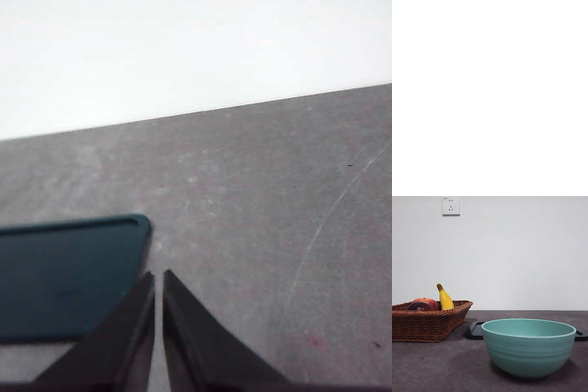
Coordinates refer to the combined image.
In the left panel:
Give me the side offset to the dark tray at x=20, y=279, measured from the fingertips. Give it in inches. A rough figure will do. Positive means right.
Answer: -5
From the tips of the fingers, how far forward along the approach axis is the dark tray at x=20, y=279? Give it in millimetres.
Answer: 199
